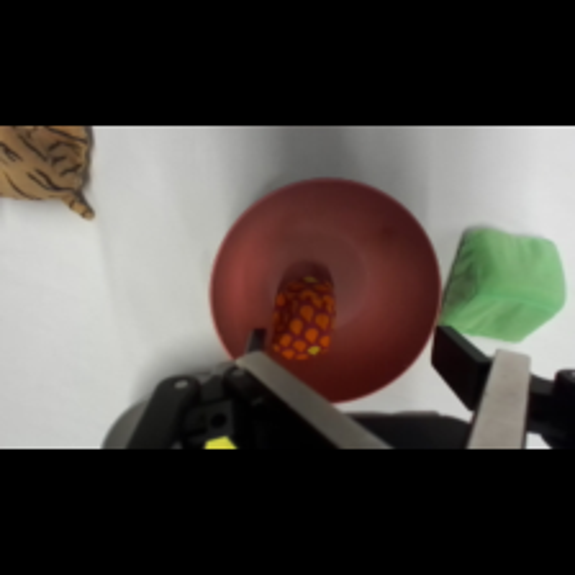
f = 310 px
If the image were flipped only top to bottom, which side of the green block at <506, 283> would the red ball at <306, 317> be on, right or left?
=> left
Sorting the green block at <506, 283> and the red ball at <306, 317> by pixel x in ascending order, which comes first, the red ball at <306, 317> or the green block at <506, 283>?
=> the red ball
